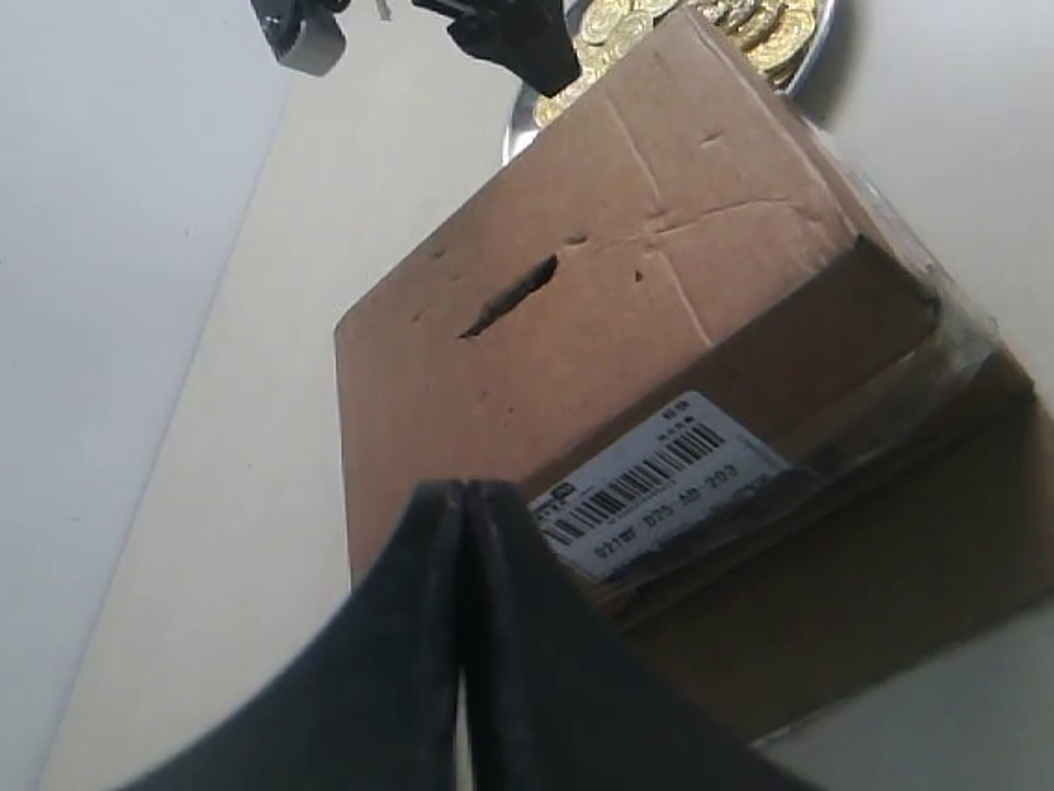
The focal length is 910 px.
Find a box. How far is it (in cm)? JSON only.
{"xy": [672, 325], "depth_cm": 25.3}
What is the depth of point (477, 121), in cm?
59.7
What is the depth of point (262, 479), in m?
0.594
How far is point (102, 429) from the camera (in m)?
0.709
